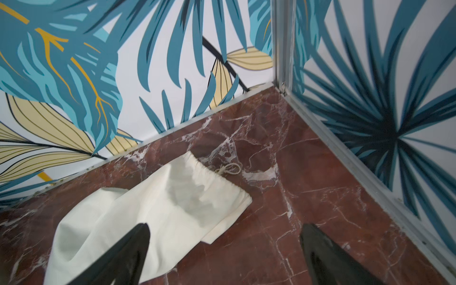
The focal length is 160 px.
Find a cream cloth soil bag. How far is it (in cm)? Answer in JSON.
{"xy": [189, 204], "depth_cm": 22.1}
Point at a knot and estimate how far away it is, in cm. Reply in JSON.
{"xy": [224, 169], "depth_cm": 31.1}
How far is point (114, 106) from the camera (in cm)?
36.6
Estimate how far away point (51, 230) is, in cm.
34.8
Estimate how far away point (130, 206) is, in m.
0.234
